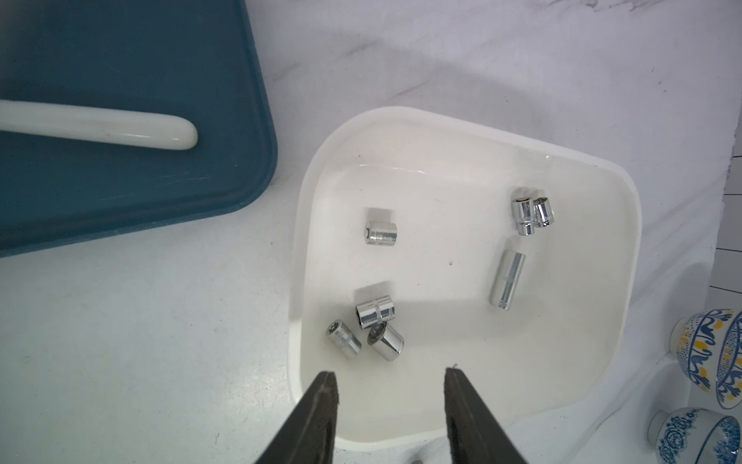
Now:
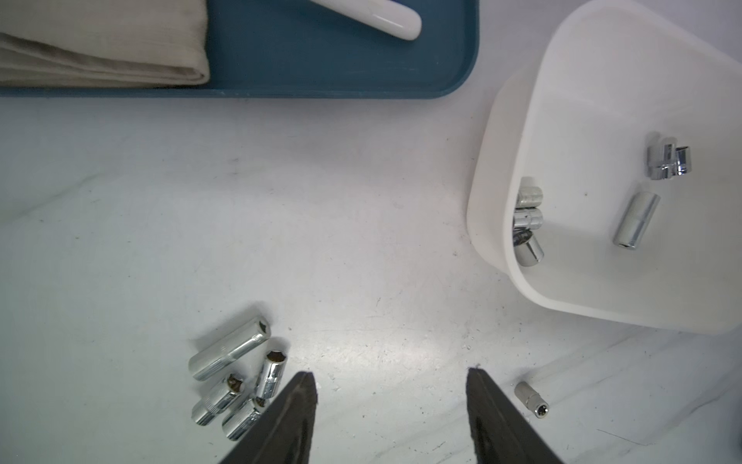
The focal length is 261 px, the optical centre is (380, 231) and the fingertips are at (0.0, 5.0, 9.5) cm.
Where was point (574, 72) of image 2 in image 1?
[402, 152]
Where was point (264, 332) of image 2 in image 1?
out of view
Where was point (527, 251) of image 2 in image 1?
[384, 346]
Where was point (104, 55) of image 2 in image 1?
out of view
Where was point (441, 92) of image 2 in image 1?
[240, 204]
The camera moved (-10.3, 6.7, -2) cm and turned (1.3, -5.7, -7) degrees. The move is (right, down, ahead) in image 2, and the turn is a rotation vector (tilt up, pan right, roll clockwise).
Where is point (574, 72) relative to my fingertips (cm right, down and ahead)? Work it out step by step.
In image 1: (402, 152)
Lens distortion: small
With the camera's turn undone = (402, 152) rotated by (-1.3, 5.7, 7) degrees = (437, 162)
Parallax in x = 437 − 574 = -137 px
Pixels from centre = 437 − 380 = 57 px
Depth = (focal length × move right − pixels from centre × move ahead) / parallax = (261 × (-10.3) − 57 × (-2)) / (-137) = (-2688.3 − (-114)) / (-137) = -2574.3 / (-137) = 18.8 cm
Right of the camera ≈ 14.0 cm
Down from the camera ≈ -10.8 cm
Offset = (right, down, depth) − fingertips = (14.0, -10.8, 18.8) − (0.0, 5.0, 9.5) = (14.0, -15.8, 9.3) cm
Would closing now pinch that exact spot? no
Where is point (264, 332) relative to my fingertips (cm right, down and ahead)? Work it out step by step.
In image 1: out of view, so can't triangulate
Depth ≈ 17.2 cm
Right of the camera ≈ -7.7 cm
Down from the camera ≈ 6.2 cm
Offset = (right, down, depth) − fingertips = (-7.7, 6.2, 17.2) − (0.0, 5.0, 9.5) = (-7.7, 1.2, 7.7) cm
Would closing now pinch that exact spot? no
